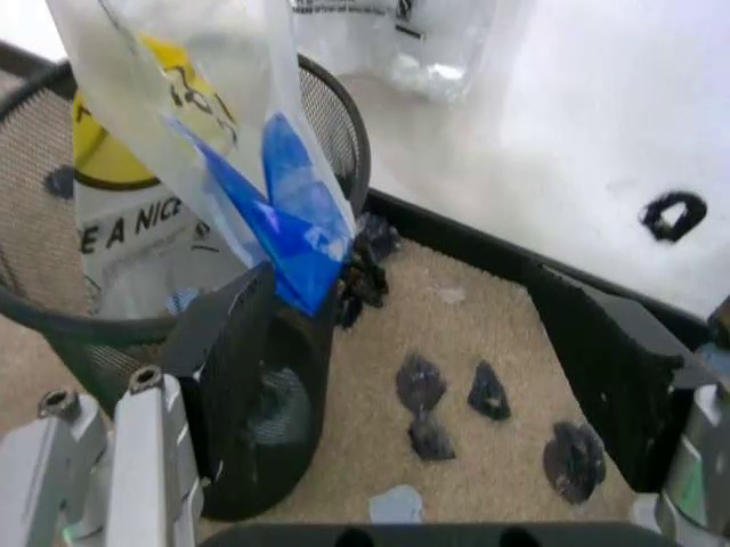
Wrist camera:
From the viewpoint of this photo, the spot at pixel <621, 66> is 15 inches away.
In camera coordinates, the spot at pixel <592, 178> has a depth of 18 inches.
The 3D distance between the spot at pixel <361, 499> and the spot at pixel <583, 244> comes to 15 inches.
